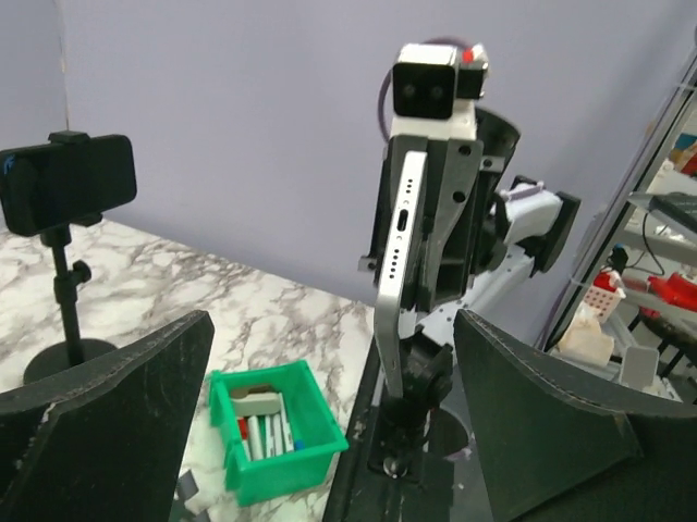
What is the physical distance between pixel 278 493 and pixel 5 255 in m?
0.633

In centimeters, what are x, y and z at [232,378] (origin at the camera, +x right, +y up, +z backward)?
(-15.6, -14.7, -55.4)

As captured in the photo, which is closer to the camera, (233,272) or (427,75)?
(427,75)

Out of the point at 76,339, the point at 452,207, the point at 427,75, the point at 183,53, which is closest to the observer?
the point at 452,207

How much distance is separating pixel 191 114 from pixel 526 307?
74.0cm

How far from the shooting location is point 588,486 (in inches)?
2.56

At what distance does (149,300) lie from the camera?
2.340 ft

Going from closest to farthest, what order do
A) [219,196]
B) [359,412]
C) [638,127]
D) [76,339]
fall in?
[76,339], [359,412], [638,127], [219,196]

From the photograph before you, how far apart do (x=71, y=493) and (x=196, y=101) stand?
83.3 centimetres

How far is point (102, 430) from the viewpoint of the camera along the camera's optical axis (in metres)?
0.083

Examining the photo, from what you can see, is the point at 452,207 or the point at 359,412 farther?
the point at 359,412

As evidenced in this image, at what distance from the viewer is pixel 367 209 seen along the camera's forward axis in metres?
0.815

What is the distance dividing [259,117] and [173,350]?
0.736m

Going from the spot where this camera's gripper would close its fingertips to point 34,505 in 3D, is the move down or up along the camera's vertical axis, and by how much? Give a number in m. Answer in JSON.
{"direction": "down", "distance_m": 0.020}

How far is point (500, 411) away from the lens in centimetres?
10.2

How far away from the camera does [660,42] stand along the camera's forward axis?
24.00 inches

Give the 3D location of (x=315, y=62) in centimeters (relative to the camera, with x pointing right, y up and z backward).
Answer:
(-6.3, 34.6, -71.9)

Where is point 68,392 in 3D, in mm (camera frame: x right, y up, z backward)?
(-53, -23, -78)

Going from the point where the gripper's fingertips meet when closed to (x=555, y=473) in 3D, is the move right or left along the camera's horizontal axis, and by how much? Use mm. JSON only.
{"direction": "right", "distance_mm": 43}

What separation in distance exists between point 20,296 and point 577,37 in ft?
3.051

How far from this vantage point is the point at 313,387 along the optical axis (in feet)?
1.743

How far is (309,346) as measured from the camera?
2.353 feet

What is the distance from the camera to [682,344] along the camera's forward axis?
1.464 meters

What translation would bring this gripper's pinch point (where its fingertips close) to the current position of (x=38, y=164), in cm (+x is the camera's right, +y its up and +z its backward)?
(-26.4, 10.7, -21.5)

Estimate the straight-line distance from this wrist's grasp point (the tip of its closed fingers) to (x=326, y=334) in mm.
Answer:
615

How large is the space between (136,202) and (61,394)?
94.7 centimetres
